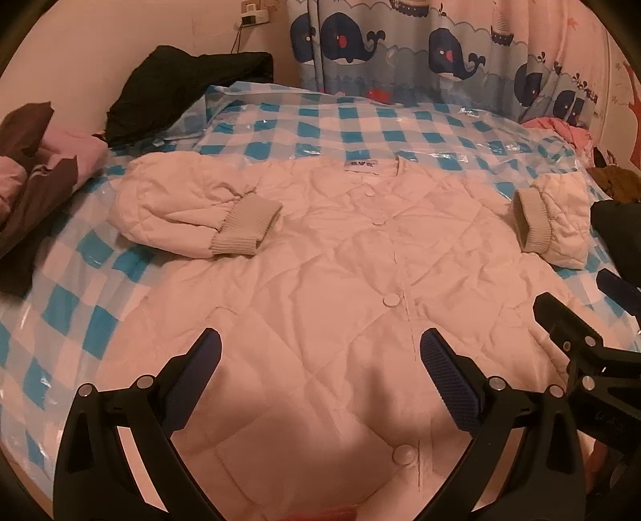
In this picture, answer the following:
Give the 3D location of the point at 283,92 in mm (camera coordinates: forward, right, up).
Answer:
(588, -102, 489)

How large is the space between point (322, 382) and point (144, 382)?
12.8 cm

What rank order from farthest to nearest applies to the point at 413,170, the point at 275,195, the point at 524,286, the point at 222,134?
the point at 222,134, the point at 413,170, the point at 275,195, the point at 524,286

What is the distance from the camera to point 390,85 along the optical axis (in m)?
0.767

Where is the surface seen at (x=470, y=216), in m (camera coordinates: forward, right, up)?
(0.324, 0.233, 0.069)

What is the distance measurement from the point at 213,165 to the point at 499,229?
16.33 inches

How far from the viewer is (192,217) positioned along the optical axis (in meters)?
0.264

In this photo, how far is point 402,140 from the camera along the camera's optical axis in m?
0.549

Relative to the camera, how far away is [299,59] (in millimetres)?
678

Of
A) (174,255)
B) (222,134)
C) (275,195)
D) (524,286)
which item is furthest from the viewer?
(222,134)

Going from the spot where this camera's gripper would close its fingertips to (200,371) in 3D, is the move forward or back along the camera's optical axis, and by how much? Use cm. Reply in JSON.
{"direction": "back", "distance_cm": 4.4}

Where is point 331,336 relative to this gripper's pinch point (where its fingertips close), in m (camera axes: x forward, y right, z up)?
(0.061, 0.010, -0.025)

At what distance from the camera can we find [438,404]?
0.461ft

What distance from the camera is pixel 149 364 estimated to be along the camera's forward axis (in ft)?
0.543

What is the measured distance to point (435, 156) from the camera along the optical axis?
50.9 cm

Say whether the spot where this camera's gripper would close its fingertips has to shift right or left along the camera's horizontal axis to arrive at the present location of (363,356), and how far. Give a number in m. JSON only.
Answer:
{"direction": "right", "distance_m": 0.034}

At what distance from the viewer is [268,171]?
41.7 cm

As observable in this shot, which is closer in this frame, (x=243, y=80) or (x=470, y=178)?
(x=470, y=178)

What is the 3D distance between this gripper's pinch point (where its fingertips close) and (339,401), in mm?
67

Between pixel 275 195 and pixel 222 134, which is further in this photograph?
pixel 222 134

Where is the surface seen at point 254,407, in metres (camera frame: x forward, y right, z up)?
(0.149, -0.045, -0.103)

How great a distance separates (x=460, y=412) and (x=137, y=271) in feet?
1.149

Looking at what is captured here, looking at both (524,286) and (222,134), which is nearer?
(524,286)

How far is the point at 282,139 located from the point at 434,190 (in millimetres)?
352

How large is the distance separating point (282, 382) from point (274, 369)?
13mm

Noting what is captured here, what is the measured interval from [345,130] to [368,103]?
199mm

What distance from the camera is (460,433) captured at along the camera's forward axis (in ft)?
0.396
